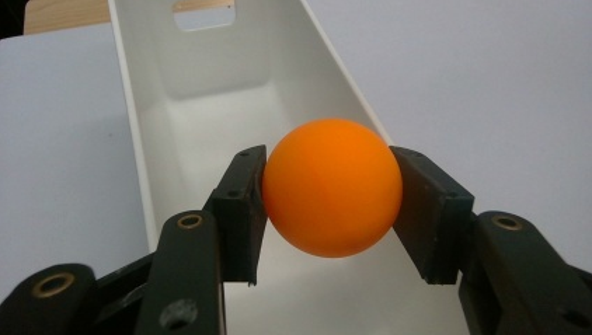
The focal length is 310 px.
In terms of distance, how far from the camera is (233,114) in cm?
24.4

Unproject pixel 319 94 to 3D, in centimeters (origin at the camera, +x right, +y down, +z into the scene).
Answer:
(1.3, -4.2, 17.4)

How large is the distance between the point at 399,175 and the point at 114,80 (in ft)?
0.887

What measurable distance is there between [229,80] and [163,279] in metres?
0.212

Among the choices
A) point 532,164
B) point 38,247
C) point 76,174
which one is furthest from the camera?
point 532,164

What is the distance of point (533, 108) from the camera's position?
0.277 metres

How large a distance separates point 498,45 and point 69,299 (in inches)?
15.72

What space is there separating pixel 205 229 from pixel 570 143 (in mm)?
320

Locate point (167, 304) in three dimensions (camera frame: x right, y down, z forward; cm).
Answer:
(-2.1, 2.3, 5.0)

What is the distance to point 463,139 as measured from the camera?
253mm

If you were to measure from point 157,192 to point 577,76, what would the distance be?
0.396 metres

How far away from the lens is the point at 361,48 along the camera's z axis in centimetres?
30.3

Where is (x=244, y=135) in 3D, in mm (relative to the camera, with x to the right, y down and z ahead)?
(-39, -25, 235)

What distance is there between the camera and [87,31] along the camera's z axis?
0.295 m

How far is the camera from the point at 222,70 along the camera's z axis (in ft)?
0.779

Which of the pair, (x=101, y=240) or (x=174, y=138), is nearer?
(x=101, y=240)

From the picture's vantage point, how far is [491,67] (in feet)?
0.986

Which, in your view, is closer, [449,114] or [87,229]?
[87,229]

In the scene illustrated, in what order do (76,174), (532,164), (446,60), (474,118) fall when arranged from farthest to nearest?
1. (446,60)
2. (474,118)
3. (532,164)
4. (76,174)

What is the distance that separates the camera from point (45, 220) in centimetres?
20.3

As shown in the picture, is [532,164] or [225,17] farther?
[225,17]

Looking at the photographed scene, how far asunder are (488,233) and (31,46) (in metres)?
0.381

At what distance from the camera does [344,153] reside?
0.085 meters
